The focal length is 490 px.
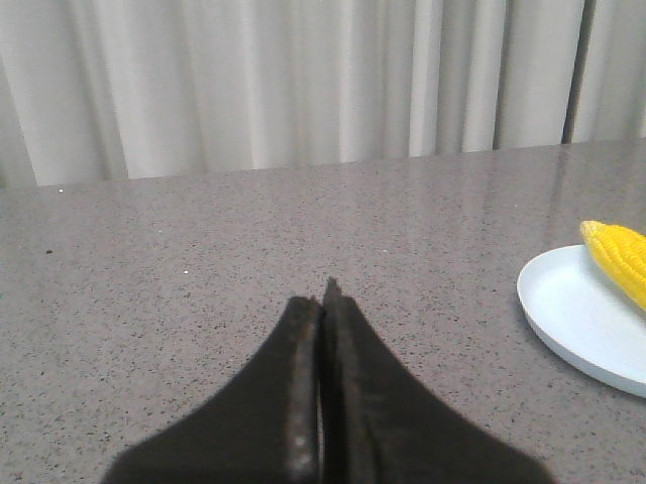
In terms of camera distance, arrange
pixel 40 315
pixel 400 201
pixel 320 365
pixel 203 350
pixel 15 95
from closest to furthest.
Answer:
pixel 320 365 < pixel 203 350 < pixel 40 315 < pixel 400 201 < pixel 15 95

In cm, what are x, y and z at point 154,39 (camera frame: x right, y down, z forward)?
(-22.0, -23.4, 64.9)

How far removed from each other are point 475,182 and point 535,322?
1.047ft

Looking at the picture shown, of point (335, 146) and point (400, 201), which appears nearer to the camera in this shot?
point (400, 201)

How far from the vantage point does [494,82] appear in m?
0.74

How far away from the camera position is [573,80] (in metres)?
0.76

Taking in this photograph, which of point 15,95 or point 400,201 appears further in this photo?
point 15,95

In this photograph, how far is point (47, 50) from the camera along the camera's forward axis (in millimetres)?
644

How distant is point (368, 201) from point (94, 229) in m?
0.33

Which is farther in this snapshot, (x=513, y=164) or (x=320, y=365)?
(x=513, y=164)

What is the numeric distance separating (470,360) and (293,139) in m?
0.47

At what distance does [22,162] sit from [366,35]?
516 mm

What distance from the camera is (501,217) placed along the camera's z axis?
56.0 centimetres

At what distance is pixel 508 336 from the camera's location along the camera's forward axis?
1.237ft

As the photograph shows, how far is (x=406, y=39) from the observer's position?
70.0 cm

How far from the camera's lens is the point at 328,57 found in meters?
0.70

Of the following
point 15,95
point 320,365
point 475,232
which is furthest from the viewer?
point 15,95

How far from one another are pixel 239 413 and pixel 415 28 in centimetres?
70.1

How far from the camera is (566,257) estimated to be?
0.45 metres

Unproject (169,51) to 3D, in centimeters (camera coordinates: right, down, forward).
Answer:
(-20.6, -22.3, 66.2)

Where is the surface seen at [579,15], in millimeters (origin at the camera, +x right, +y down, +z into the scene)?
(364, -291, 710)

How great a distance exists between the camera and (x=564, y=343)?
362 millimetres

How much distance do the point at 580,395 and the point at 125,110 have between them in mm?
622
